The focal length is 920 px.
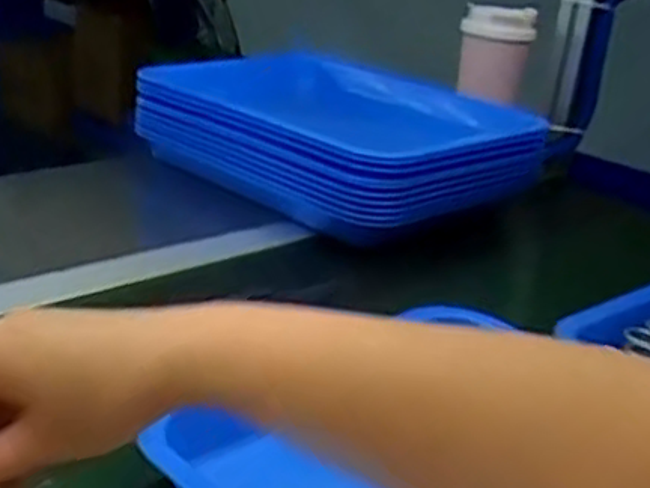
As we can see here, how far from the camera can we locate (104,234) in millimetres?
986

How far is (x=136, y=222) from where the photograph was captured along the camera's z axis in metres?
1.005

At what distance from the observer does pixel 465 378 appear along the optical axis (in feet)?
1.123

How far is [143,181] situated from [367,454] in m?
0.715

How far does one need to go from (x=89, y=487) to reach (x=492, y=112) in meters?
0.693

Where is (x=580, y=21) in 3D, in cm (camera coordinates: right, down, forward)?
(30.5, -26.6, 112.6)

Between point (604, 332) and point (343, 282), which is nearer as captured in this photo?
point (604, 332)

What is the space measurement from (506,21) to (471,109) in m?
0.156

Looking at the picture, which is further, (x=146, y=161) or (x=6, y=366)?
(x=146, y=161)

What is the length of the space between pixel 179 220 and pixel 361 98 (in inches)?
10.44

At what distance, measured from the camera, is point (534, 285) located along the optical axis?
46.80 inches

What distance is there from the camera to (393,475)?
1.149ft

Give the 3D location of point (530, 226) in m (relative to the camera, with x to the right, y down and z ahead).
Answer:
(0.247, -0.021, 1.137)

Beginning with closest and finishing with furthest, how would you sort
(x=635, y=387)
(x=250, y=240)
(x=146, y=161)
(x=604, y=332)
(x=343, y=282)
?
(x=635, y=387)
(x=604, y=332)
(x=343, y=282)
(x=250, y=240)
(x=146, y=161)

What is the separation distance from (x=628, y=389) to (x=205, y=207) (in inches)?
28.21

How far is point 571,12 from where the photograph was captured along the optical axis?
1.141m

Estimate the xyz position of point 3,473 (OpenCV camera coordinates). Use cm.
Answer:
(-12.4, 8.9, 35.0)

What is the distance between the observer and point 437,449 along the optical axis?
34.7 cm

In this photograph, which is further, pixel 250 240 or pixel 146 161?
pixel 146 161

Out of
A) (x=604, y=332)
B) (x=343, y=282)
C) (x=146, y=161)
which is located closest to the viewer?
(x=604, y=332)

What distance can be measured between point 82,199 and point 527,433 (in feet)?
2.372

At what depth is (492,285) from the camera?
1.213 metres

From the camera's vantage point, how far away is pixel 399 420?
1.118ft
